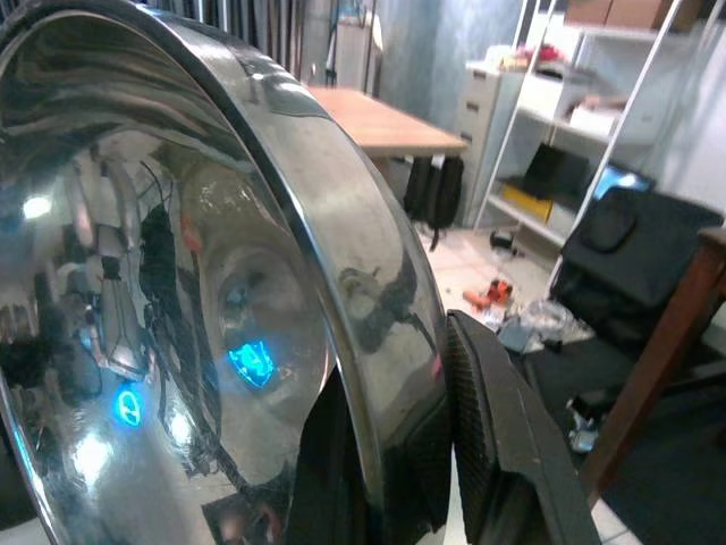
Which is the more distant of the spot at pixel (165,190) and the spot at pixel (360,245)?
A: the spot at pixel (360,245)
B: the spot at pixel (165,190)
B: the spot at pixel (165,190)
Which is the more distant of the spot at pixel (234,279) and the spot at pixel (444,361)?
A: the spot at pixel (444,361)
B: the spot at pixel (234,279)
B: the spot at pixel (234,279)
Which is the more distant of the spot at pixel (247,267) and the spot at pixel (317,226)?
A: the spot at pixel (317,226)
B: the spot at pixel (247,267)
B: the spot at pixel (247,267)
